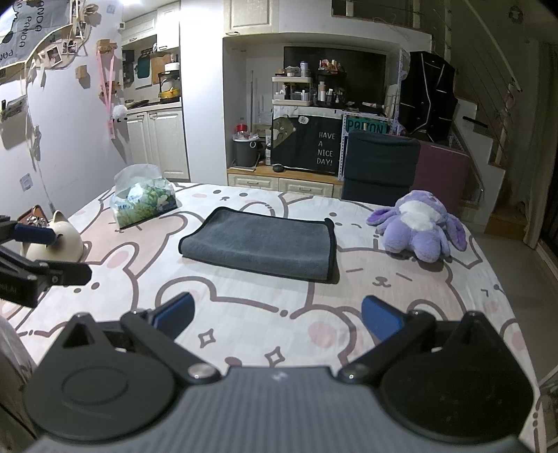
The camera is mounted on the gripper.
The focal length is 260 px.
Which of these two is further from the camera: the surface at (138,95), the surface at (102,267)?

the surface at (138,95)

How far is the purple toy near (418,224) from where the picture was taken?

0.49 m

So how far away from us is the surface at (272,91) in this picture?

2.30 m

Distance from camera: which is greater, the surface at (227,24) or the surface at (368,163)?

the surface at (227,24)

Where along the depth axis is the surface at (193,286), counting from the camera?

0.43 m

Checking: how far is the surface at (272,91) from the purple toy near (418,224)?

2.33 m

